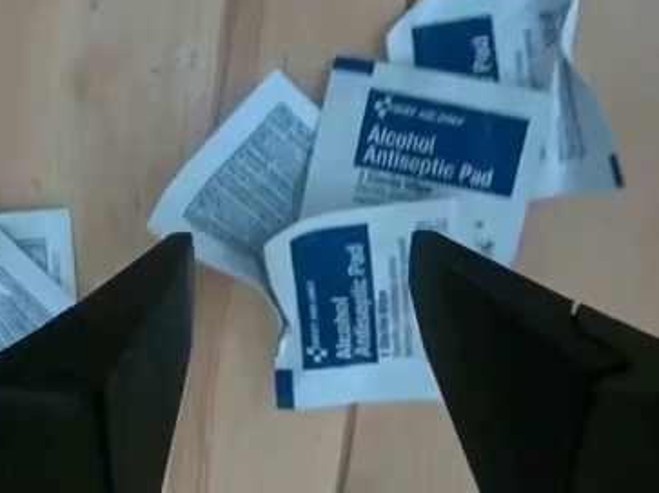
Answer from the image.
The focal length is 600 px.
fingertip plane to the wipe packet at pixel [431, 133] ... 36 millimeters
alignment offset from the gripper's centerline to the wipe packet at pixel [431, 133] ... right: 29 millimeters, then up: 14 millimeters
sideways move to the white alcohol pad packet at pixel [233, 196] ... left: 17 millimeters
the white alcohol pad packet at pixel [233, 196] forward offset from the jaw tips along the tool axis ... 35 millimeters
